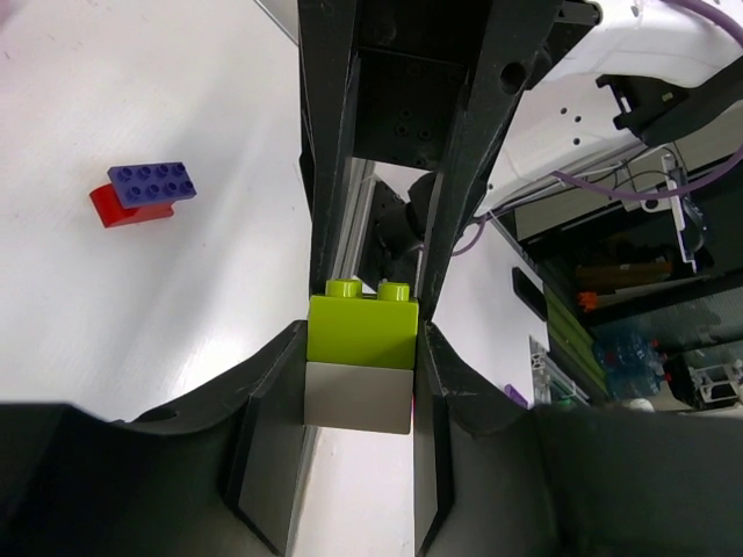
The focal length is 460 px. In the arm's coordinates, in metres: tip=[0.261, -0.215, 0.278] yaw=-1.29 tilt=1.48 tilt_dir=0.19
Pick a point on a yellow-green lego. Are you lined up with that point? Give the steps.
Yellow-green lego: at (354, 330)
Where the gripper would land, going straight down: (352, 333)
Gap right in the image ≈ -0.010 m
Gap up in the image ≈ -0.006 m
Image right, in the arm's axes = (cos(yaw), sin(yaw)) = (cos(-1.29), sin(-1.29)) = (0.277, -0.961)
Image up, in the arm's axes = (-sin(yaw), cos(yaw)) = (0.961, 0.277)
Move = gap right * image right + gap up * image up = -0.010 * (0.277, -0.961) + (-0.006) * (0.961, 0.277) = (-0.009, 0.008) m
New position = tip + move = (0.261, -0.215) + (-0.009, 0.008) = (0.252, -0.207) m
Length of the move = sqrt((-0.009)^2 + 0.008^2) = 0.012 m
Lined up (within 0.02 m)? 0.012 < 0.02, so yes
